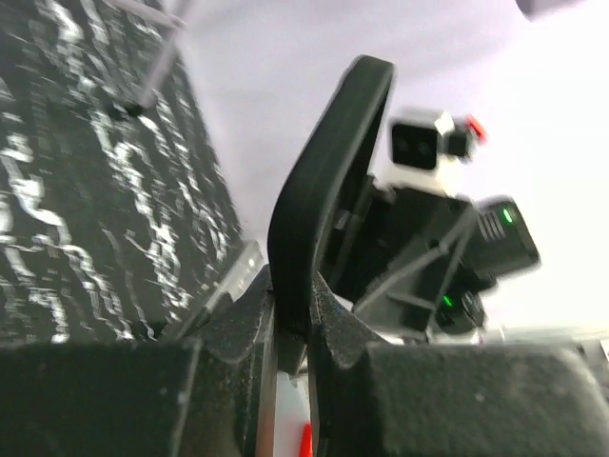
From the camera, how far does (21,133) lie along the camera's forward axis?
309mm

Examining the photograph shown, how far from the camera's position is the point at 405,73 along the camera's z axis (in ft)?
1.950

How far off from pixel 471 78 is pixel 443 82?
0.041m

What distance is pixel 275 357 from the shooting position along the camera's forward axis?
11.4 centimetres

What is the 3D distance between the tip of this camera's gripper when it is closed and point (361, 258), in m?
0.148

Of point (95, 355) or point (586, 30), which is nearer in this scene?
point (95, 355)

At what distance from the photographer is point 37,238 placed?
305 millimetres

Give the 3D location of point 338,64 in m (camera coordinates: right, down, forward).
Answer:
(0.067, -0.274, 0.608)

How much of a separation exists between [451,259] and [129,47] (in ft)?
1.570

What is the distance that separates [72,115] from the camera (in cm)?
36.8

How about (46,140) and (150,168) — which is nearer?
(46,140)

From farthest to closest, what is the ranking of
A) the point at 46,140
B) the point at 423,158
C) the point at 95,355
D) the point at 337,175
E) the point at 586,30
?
the point at 586,30 > the point at 46,140 > the point at 423,158 > the point at 337,175 > the point at 95,355

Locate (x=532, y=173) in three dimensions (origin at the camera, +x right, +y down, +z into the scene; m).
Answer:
(0.398, -0.098, 0.624)

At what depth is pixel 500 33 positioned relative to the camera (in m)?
0.549

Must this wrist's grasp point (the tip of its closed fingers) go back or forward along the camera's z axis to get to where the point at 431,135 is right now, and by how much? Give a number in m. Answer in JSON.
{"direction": "forward", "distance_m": 0.121}

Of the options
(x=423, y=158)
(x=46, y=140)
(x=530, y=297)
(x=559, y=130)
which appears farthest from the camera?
(x=530, y=297)

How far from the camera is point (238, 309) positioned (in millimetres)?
98

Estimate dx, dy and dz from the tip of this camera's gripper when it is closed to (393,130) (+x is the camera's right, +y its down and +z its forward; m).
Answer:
(0.075, -0.095, 0.135)

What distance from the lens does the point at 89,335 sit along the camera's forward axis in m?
0.335

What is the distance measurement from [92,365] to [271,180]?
68.7 centimetres

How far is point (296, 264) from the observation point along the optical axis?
9.5cm

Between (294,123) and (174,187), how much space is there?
0.250 metres

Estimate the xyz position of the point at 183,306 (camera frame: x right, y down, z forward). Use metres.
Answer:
(-0.150, 0.098, 0.488)

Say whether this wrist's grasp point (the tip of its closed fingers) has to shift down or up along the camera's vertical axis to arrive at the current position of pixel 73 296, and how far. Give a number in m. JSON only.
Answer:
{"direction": "down", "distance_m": 0.039}

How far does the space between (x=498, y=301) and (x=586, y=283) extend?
0.157 meters

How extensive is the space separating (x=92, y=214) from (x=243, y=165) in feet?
1.220

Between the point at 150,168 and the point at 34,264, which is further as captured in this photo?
the point at 150,168
